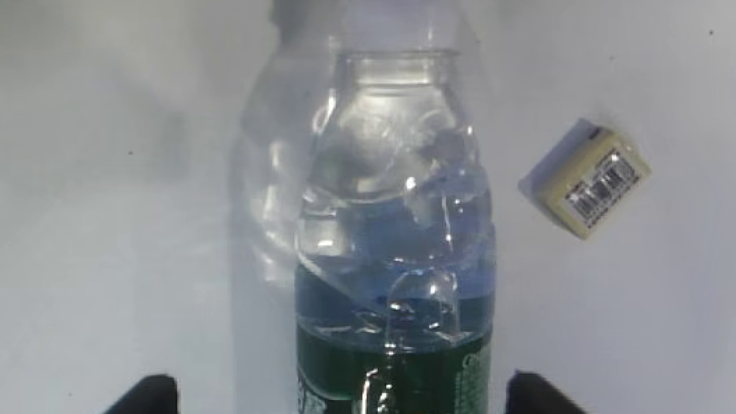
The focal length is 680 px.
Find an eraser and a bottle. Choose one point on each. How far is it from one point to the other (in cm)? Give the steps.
Eraser: pixel (587, 179), depth: about 22.6 cm
Bottle: pixel (392, 351), depth: about 18.5 cm
Offset across the image: about 8.4 cm
Depth offset = 22.6 - 18.5 = 4.1 cm
Distance = sqrt(offset across the image^2 + depth offset^2) = sqrt(8.4^2 + 4.1^2) = 9.3 cm
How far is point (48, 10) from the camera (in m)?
0.20
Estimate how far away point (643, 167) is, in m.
0.23
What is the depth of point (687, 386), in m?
0.27
